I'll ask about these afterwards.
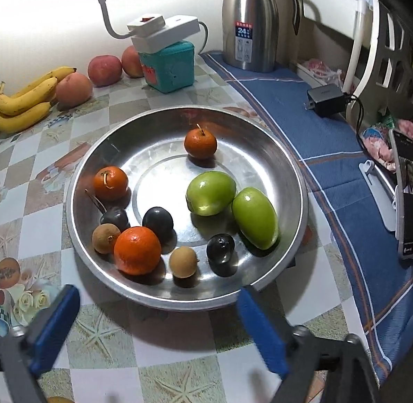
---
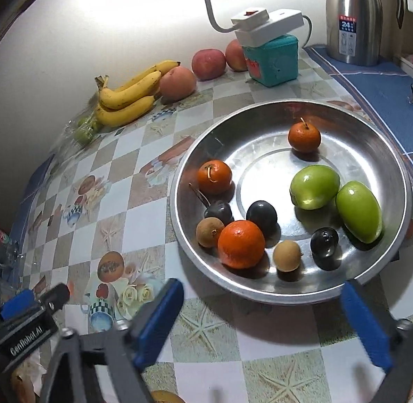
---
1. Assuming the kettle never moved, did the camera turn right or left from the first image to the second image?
left
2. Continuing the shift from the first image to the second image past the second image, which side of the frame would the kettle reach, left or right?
right
